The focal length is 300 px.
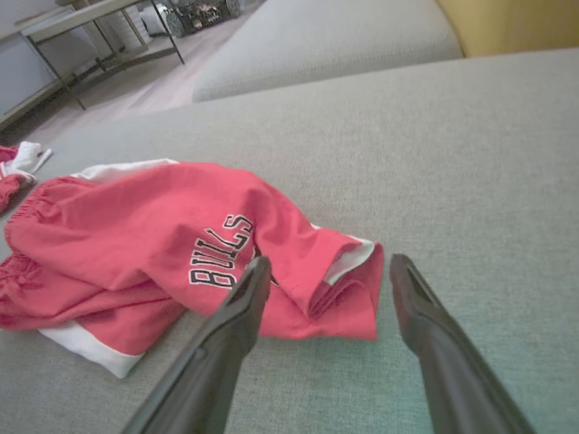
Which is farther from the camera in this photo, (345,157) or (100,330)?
(345,157)

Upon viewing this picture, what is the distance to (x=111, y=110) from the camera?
6.353 ft

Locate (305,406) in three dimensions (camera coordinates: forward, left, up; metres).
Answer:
(0.142, -0.008, -0.096)

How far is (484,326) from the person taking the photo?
13.5 cm

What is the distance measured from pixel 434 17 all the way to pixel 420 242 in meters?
0.619

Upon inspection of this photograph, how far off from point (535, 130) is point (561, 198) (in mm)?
75

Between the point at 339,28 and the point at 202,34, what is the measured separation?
2.708 metres

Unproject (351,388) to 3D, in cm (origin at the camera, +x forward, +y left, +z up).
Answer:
(13.9, -3.1, -8.6)

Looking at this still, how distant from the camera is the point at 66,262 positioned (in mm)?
216

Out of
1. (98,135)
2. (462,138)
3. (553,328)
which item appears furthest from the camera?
(98,135)

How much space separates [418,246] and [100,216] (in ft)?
0.753

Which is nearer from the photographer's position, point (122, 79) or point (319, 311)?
point (319, 311)

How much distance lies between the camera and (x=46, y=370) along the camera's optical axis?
0.212 metres

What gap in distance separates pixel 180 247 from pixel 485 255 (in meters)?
0.174

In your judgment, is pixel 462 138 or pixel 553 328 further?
pixel 462 138

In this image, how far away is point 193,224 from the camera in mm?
181

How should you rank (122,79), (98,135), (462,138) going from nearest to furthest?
1. (462,138)
2. (98,135)
3. (122,79)

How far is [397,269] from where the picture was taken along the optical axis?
0.313ft

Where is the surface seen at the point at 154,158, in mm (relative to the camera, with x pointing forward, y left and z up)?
(358, 150, 65)

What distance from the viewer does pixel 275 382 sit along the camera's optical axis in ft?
0.506

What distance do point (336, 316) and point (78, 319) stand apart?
0.180m

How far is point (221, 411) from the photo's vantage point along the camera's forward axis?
2.63 inches

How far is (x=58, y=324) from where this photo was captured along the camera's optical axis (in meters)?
0.213
